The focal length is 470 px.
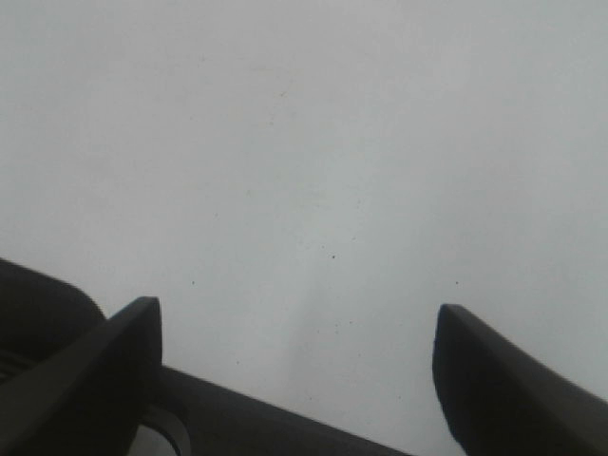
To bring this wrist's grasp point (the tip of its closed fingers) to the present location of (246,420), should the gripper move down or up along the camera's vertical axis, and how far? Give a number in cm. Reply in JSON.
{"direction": "down", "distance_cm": 8.9}

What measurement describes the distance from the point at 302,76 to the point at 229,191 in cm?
9.3

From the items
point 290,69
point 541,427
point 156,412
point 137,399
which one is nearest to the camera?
point 541,427

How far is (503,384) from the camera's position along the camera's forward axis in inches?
3.54

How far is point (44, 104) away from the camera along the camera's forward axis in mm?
302

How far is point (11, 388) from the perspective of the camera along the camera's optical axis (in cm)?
7.4

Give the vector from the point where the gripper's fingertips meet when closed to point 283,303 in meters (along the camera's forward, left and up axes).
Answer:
(0.168, 0.012, -0.025)

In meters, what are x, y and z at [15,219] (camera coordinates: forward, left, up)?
(0.286, 0.172, -0.006)

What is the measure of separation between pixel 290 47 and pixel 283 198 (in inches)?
4.14

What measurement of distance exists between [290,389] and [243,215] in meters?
0.107

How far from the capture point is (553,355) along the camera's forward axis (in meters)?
0.298

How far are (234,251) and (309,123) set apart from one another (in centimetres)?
9.7

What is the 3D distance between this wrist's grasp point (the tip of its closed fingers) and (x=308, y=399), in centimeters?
17.8

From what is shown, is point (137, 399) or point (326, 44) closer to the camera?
point (137, 399)

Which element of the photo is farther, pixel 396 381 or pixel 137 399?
pixel 396 381

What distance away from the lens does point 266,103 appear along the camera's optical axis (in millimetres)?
314

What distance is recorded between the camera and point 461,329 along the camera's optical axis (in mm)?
106

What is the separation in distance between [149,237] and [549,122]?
27.9cm

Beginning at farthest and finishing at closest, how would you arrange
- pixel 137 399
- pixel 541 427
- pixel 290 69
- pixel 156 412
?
pixel 290 69 > pixel 156 412 > pixel 137 399 > pixel 541 427

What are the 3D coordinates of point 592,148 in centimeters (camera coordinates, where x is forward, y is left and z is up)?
(33.2, -20.0, 4.3)

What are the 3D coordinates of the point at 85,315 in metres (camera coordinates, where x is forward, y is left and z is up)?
(0.274, 0.125, -0.060)

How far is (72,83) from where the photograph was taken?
30.5cm

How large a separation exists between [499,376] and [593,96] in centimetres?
32.2

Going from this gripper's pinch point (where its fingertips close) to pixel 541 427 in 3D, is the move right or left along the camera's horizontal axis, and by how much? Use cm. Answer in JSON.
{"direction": "right", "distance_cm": 3.8}

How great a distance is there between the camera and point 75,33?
0.311 meters

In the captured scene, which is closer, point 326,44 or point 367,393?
point 367,393

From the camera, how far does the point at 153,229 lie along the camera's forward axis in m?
0.292
